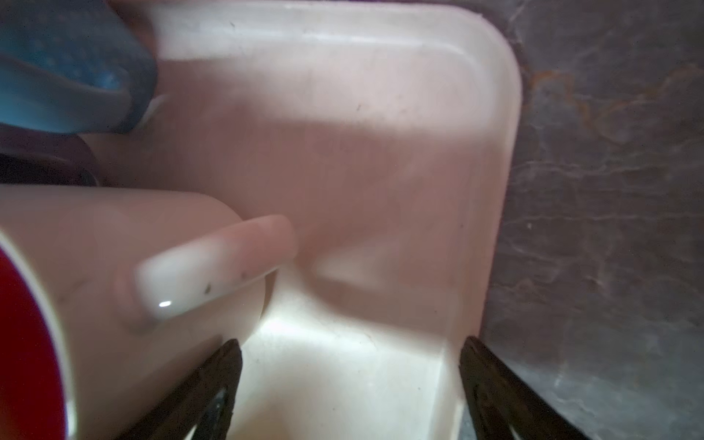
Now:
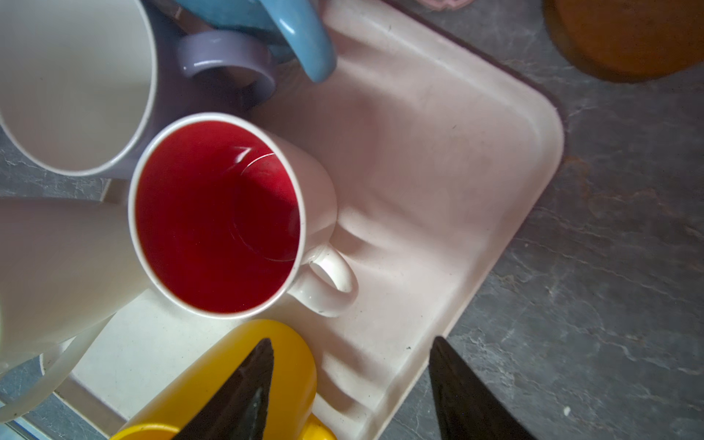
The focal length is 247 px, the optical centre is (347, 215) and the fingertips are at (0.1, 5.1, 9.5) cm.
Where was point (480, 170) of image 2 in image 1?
[415, 148]
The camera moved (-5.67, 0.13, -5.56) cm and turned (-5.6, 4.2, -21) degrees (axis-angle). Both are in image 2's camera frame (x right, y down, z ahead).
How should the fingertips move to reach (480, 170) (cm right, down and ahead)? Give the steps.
Same point in image 1: (415, 148)
Lens distortion: small
Without the rotation = (415, 148) rotated by (5.6, -4.2, 21) degrees = (422, 150)
Shift in x = 422 - 480 = -58 px
Pixels from centre = 422 - 347 = 75 px
Depth = (focal length * move right - pixels from centre * move ahead) / shift = (247 * (-5.67) - 75 * (-5.56)) / (-58) = (-1400.49 - (-417)) / (-58) = -983.49 / (-58) = 17.0 cm
Right of the camera: about 9.2 cm
Down from the camera: about -2.9 cm
Offset = (right, down, depth) - fingertips = (9.2, -2.9, 17.0) - (0.1, 5.1, 9.5) = (9.1, -8.0, 7.5) cm
If I closed now, would that point be between the fingertips? no
